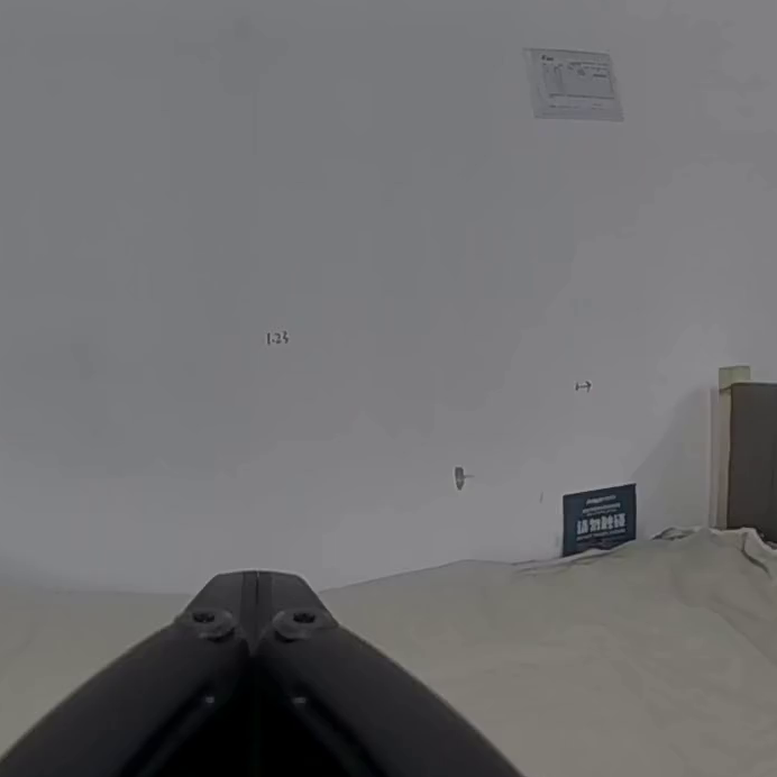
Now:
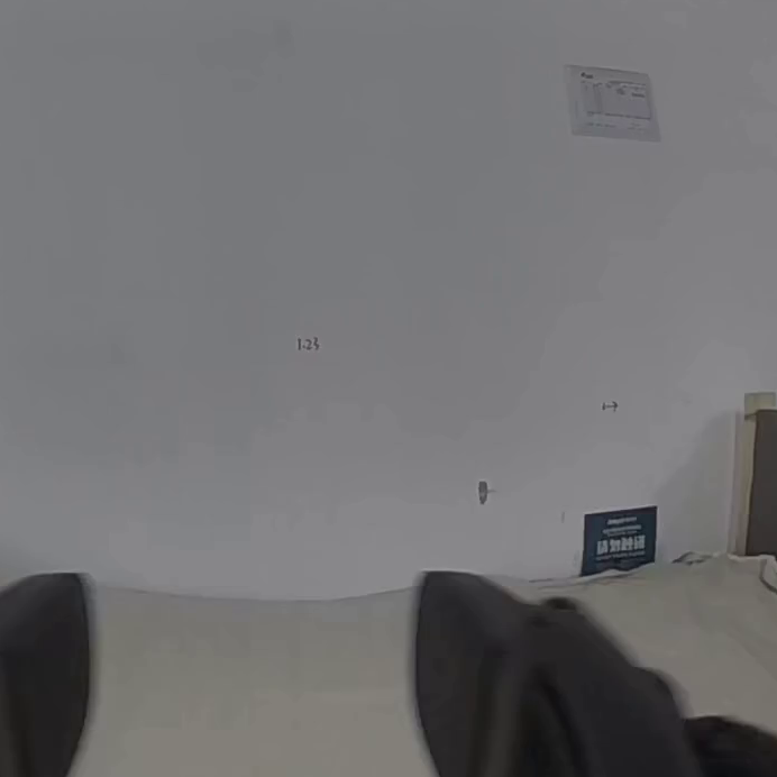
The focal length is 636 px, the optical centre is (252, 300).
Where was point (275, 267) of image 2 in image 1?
[241, 263]
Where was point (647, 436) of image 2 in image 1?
[622, 414]
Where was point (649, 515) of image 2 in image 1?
[628, 493]
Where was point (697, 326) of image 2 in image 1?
[668, 302]
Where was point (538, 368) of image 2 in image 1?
[509, 352]
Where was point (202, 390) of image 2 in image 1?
[174, 389]
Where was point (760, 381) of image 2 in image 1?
[734, 356]
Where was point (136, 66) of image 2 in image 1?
[94, 68]
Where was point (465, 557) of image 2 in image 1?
[445, 543]
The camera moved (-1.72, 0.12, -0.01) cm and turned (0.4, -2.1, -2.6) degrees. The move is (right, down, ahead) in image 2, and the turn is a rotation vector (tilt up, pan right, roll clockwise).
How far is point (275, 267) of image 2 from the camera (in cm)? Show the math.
In image 1: (241, 263)
Lens distortion: small
Corrected for the turn = (241, 263) rotated by (-0.4, 2.1, 2.6) degrees = (266, 268)
Shift in x = 266 - 275 = -9 px, too small to triangulate
Depth ≈ 118.6 cm
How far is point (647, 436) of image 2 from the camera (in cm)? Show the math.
In image 1: (622, 414)
Lens distortion: too large to triangulate
Depth ≈ 112.3 cm
